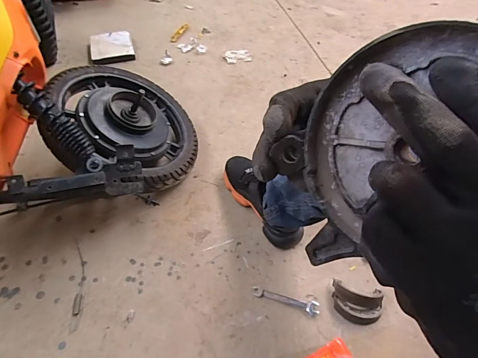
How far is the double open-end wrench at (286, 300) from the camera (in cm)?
68.0
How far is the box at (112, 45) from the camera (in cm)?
129.5
